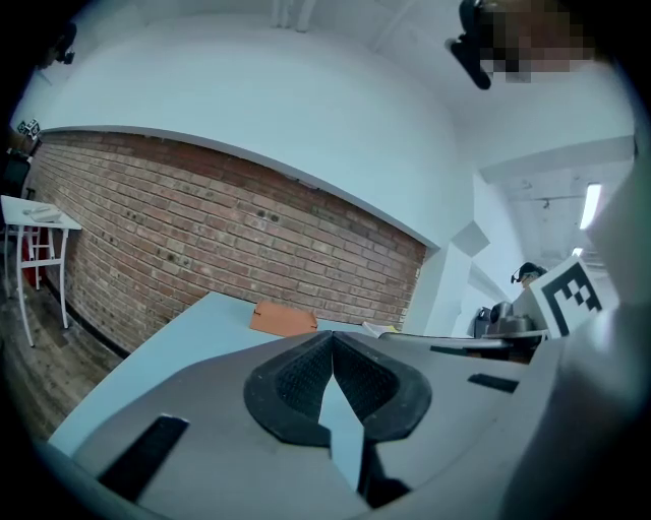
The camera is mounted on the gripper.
1. Camera-to-spot at pixel x=355, y=260 range?
87.0 cm
2. Distance from the spot at pixel x=198, y=262 to the spot at pixel x=356, y=221?
85.6 cm
3. Straight-line distance, the spot at pixel x=225, y=269 to the spot at pixel x=355, y=260?
68.7 cm
4. what depth is the spot at pixel x=309, y=260 at
78.7 cm
5. i need the depth for the spot at pixel x=225, y=269
65.8 cm
6. What is the depth value of the spot at pixel x=356, y=221?
85.7 cm
